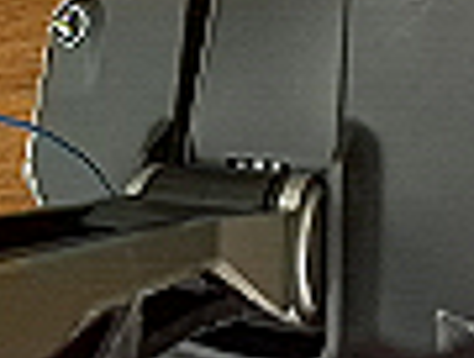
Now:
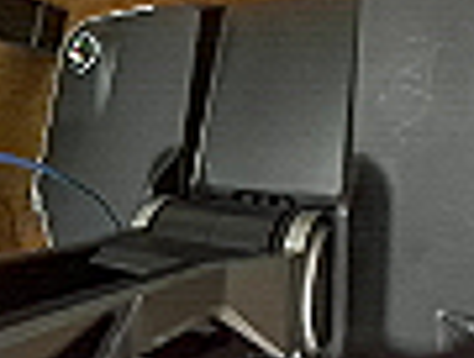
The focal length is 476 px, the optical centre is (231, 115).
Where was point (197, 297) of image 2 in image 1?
[190, 248]
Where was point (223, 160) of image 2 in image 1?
[217, 128]
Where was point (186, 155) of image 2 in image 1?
[178, 125]
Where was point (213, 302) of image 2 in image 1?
[206, 254]
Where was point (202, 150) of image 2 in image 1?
[195, 118]
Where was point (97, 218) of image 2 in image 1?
[91, 185]
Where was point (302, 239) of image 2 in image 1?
[297, 197]
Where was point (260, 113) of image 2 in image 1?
[252, 81]
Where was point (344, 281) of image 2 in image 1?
[339, 240]
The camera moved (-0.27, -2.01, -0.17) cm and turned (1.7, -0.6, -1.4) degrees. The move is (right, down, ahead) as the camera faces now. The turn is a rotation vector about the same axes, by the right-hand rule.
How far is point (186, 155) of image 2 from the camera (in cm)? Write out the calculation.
Match in image 1: (178, 125)
Lens distortion: small
Without the rotation = (178, 125) rotated by (-1.7, 0.6, 1.4) degrees = (183, 138)
Parallax in y = 138 - 155 = -17 px
Pixels from centre = 138 - 115 = 23 px
Depth = (focal length × move down - pixels from centre × move ahead) / parallax = (476 × (-2.01) - 23 × (-0.17)) / (-17) = (-956.76 - (-3.91)) / (-17) = -952.85 / (-17) = 56.1 cm
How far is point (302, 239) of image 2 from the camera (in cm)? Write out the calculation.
Match in image 1: (297, 197)
Lens distortion: small
Without the rotation = (297, 197) rotated by (-1.7, 0.6, 1.4) degrees = (300, 213)
Parallax in y = 213 - 239 = -26 px
Pixels from centre = 213 - 115 = 98 px
Depth = (focal length × move down - pixels from centre × move ahead) / parallax = (476 × (-2.01) - 98 × (-0.17)) / (-26) = (-956.76 - (-16.66)) / (-26) = -940.1 / (-26) = 36.2 cm
